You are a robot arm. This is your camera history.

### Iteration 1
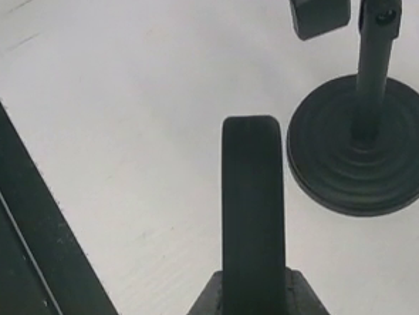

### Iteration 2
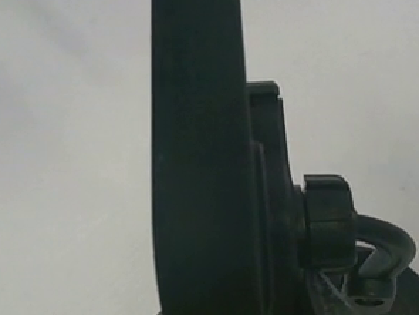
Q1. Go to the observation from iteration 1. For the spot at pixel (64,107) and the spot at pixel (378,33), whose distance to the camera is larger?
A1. The spot at pixel (64,107)

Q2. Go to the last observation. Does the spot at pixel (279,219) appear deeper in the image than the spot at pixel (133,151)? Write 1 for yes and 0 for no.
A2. 0

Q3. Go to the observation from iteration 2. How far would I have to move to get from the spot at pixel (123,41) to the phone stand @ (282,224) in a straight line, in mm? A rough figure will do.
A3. 334 mm

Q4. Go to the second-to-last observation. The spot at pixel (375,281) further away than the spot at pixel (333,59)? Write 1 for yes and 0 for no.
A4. 0

